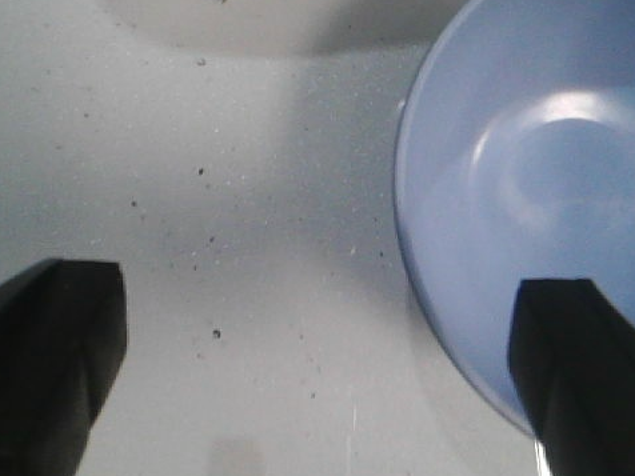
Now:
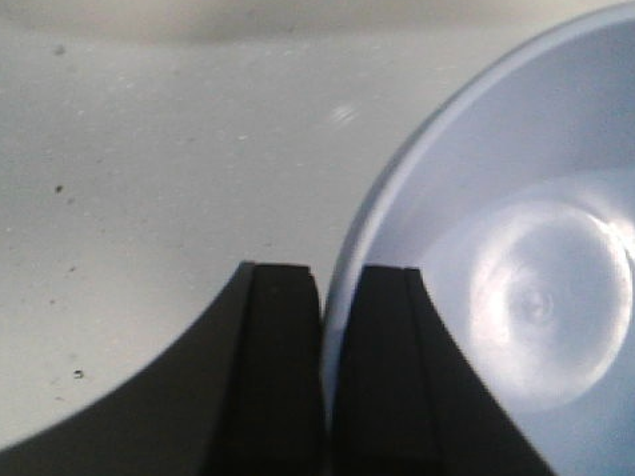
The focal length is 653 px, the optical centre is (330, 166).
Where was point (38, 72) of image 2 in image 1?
[185, 82]
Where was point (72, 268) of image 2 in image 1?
[210, 239]
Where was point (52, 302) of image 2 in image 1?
[194, 267]
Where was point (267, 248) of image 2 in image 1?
[369, 221]
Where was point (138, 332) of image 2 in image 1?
[263, 294]
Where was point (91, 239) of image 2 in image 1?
[225, 214]
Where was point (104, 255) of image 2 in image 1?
[235, 228]
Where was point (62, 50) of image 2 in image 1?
[203, 64]
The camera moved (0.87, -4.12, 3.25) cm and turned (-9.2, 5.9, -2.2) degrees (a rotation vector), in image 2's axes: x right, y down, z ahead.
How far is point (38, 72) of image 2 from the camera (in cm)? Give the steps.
In image 1: (185, 82)
Lens distortion: small
Without the rotation = (185, 82) rotated by (9.2, -5.9, 2.2) degrees = (111, -39)
Parallax in y = -39 − 72 = -111 px
Pixels from centre = -39 − 166 = -205 px
Depth = (focal length × move down − pixels from centre × move ahead) ÷ parallax = (653 × (-4.12) − (-205) × 3.25) ÷ (-111) = (-2690.36 − (-666.25)) ÷ (-111) = -2024.11 ÷ (-111) = 18.2 cm
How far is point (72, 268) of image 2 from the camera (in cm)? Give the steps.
In image 1: (210, 239)
Lens distortion: small
Without the rotation = (210, 239) rotated by (9.2, -5.9, 2.2) degrees = (139, 128)
Parallax in y = 128 − 268 = -140 px
Pixels from centre = 128 − 166 = -38 px
Depth = (focal length × move down − pixels from centre × move ahead) ÷ parallax = (653 × (-4.12) − (-38) × 3.25) ÷ (-140) = (-2690.36 − (-123.5)) ÷ (-140) = -2566.86 ÷ (-140) = 18.3 cm
